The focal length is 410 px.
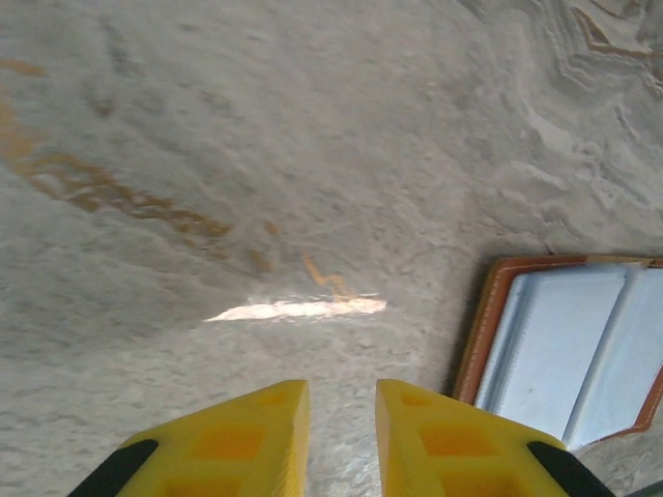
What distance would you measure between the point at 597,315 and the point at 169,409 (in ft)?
0.537

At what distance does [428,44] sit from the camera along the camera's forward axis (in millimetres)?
109

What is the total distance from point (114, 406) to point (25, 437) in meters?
0.020

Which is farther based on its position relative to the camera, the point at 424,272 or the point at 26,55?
the point at 424,272

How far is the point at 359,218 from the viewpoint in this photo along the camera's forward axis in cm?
11.9

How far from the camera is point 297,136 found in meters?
0.103

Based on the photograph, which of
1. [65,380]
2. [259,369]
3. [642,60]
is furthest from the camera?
[642,60]

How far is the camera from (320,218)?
0.113 meters

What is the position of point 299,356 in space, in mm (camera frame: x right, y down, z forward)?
(-11, 33, 127)

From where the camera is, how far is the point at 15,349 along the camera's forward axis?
0.093 metres

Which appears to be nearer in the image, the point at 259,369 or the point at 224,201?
the point at 224,201

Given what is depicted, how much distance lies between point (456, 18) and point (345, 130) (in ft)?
0.143

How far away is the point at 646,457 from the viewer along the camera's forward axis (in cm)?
27.5

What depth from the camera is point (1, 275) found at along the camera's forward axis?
87 mm

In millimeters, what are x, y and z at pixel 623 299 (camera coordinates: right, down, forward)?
(125, 22, 175)

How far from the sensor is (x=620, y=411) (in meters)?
0.211

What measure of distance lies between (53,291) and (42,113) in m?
0.039

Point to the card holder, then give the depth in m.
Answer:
(565, 357), 0.166 m
